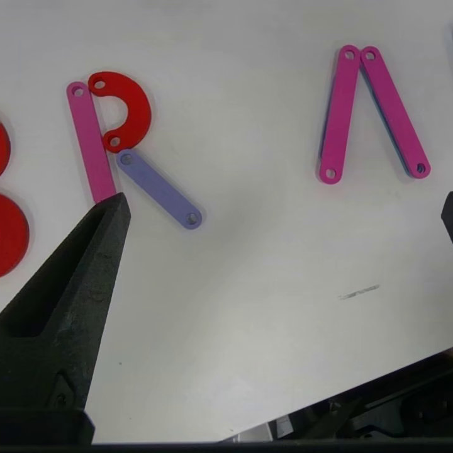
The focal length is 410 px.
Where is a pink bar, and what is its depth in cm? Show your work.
Position in the image: (392, 109)
Endpoints: (365, 47), (423, 177)
Size in pixels = √((423 − 365)² + (177 − 47)²) = 142 px
Real size ≈ 13.2 cm
Depth = focal length × real size / size in pixels = 410 × 13.2 / 142 = 38.1 cm
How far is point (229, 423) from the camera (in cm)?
32.4
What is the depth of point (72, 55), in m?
0.342
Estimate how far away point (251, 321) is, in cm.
33.7
